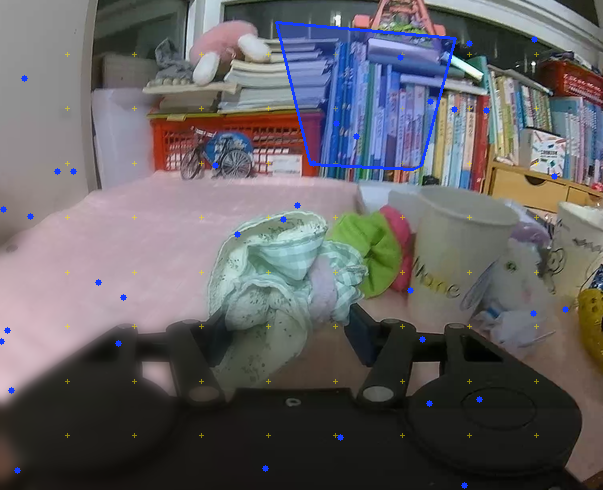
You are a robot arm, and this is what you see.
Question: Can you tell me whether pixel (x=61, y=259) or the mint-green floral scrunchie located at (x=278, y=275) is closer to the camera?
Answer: the mint-green floral scrunchie located at (x=278, y=275)

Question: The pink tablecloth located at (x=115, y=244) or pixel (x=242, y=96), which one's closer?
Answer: the pink tablecloth located at (x=115, y=244)

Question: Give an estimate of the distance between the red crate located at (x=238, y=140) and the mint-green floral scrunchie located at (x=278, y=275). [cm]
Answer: 50.2 cm

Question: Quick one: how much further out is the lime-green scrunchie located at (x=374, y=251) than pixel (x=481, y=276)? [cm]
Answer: 4.8 cm

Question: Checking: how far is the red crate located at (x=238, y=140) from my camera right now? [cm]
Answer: 56.4 cm

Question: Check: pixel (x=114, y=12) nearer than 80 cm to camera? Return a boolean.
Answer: true

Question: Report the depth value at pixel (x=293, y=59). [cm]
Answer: 50.7 cm

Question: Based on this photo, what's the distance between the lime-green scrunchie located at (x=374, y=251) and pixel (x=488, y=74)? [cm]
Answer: 62.8 cm

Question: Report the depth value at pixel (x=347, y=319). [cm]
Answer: 12.9 cm

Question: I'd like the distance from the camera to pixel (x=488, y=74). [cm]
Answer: 50.6 cm

